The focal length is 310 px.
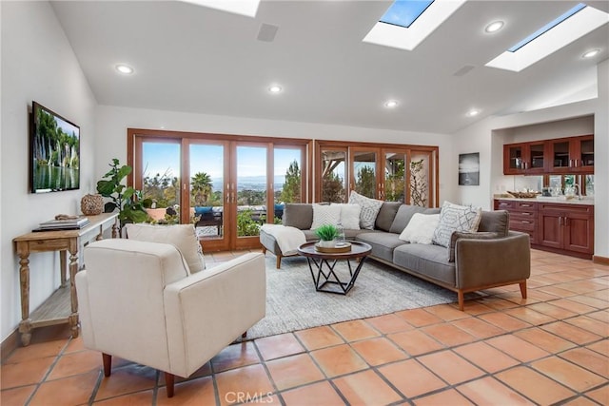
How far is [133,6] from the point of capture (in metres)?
2.88

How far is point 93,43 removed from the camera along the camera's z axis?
3.29 meters

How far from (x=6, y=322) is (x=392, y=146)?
614cm

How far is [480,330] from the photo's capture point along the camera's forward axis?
2.39 meters

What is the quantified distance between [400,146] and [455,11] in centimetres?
344

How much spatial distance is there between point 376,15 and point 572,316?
329 cm

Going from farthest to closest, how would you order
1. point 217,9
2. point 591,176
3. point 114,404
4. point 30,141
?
point 591,176 → point 217,9 → point 30,141 → point 114,404

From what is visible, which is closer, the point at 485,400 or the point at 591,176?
the point at 485,400

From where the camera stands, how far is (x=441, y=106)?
5594 millimetres

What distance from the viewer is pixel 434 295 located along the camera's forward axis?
124 inches

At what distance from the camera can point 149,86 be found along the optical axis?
4.23 meters

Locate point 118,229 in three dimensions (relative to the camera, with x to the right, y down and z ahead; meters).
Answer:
(-2.72, 0.39, 4.58)

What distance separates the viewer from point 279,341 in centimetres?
221

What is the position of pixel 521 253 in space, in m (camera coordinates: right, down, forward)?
(2.07, 0.48, 2.98)

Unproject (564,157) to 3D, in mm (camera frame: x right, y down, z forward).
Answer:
(4426, -777, 5328)

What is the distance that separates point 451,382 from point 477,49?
12.7ft

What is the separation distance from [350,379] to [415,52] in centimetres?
377

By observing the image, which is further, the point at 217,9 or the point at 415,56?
the point at 415,56

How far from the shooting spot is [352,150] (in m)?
6.19

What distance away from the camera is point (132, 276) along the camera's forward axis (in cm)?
156

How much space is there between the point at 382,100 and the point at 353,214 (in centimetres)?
197

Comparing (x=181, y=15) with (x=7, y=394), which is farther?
(x=181, y=15)

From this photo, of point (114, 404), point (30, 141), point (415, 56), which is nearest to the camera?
point (114, 404)
